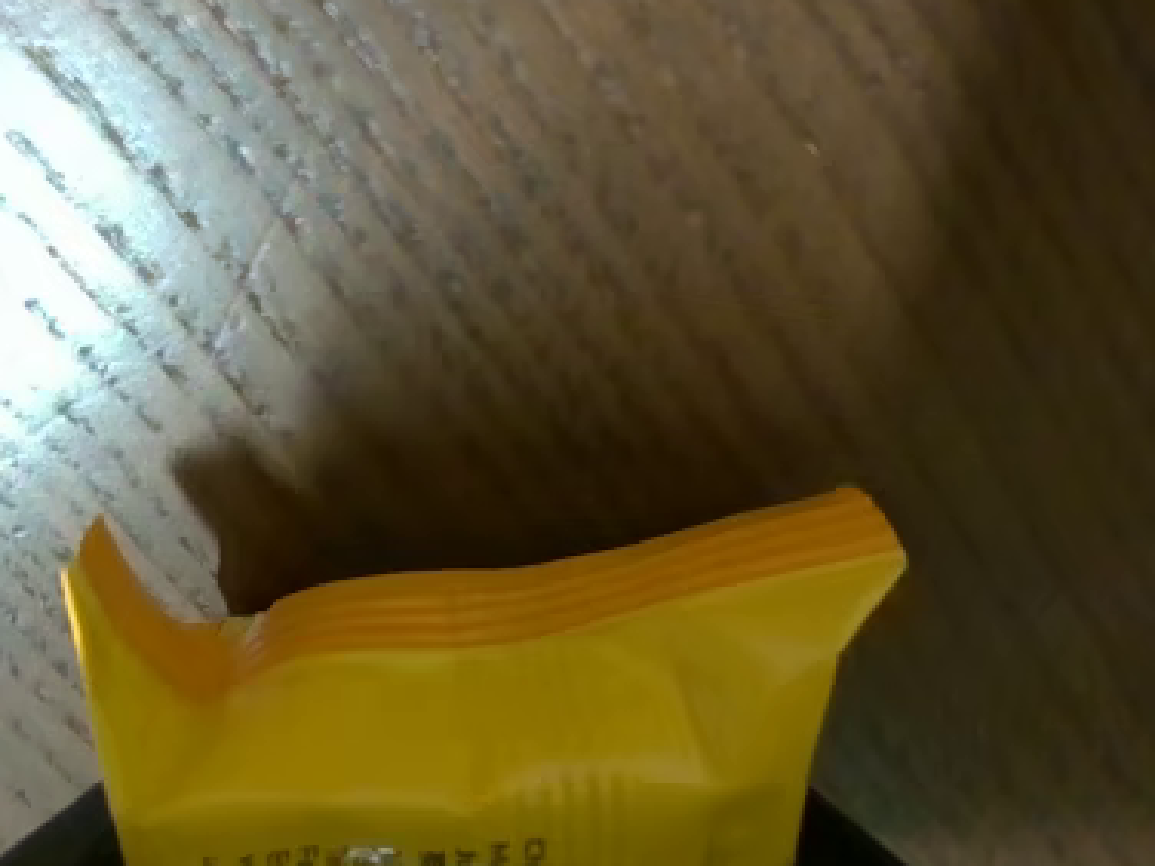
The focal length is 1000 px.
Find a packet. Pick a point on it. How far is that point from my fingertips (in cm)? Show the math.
Where the fingertips would meet: at (439, 805), depth ~ 9.5 cm
Packet: at (474, 760), depth ~ 6.6 cm
Forward = object depth - fingertip depth = 6.6 - 9.5 = -2.9 cm
Right of the fingertips ~ 0.3 cm
Down from the fingertips ~ -1.3 cm
Distance = sqrt(forward**2 + right**2 + down**2) = sqrt((-2.9)**2 + 0.3**2 + (-1.3)**2) = 3.2 cm
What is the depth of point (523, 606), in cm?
7.5
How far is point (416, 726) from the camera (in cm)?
6.8
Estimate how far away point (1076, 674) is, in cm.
8.9
